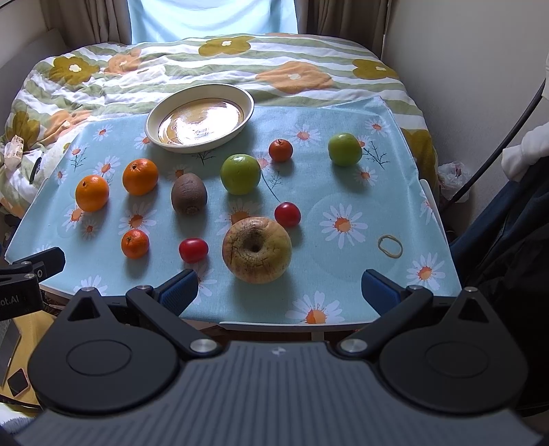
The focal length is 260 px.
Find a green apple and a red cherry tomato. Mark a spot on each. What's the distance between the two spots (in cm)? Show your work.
Green apple: at (240, 174), depth ≈ 32.3 cm
Red cherry tomato: at (287, 214), depth ≈ 31.3 cm
Difference across the image ≈ 7.9 cm
Depth difference = 32.3 - 31.3 = 1.0 cm
Straight-line distance = sqrt(difference across the image^2 + depth difference^2) = sqrt(7.9^2 + 1.0^2) = 8.0 cm
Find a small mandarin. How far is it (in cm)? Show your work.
Position in the image: (280, 150)
Edge pixels: (268, 150), (293, 150)
Span in pixels = 293 - 268 = 25 px
Physical span ≈ 3.7 cm
Depth = focal length * physical span / span in pixels = 260 * 3.7 / 25 = 38.5 cm
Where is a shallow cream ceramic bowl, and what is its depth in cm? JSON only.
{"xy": [200, 117], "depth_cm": 44.3}
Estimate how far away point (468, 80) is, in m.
0.629
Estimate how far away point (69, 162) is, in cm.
39.4
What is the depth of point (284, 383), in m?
0.045
